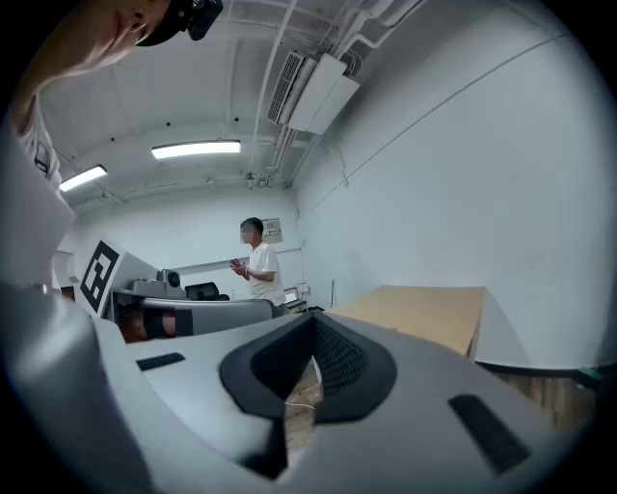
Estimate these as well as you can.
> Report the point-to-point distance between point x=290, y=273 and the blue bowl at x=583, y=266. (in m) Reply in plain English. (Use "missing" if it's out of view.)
missing
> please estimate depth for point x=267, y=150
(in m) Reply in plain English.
The estimated depth of point x=267, y=150 from the camera is 2.29m.
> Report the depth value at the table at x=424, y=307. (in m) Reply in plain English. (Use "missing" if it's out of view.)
Relative to the camera, the table at x=424, y=307 sits at a depth of 0.73m.
